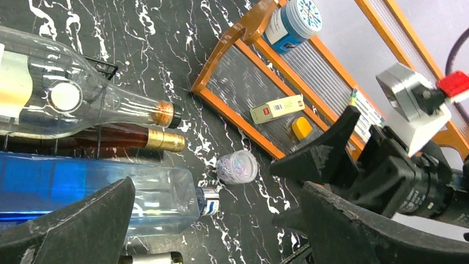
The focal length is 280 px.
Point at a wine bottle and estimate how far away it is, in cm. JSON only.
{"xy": [30, 92], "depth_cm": 21.8}
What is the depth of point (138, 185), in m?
0.269
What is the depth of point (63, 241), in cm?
8.2
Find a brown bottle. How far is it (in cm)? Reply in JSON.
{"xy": [125, 135], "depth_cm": 38.8}
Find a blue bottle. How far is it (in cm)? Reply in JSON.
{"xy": [8, 187], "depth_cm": 21.1}
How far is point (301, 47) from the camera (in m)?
0.517
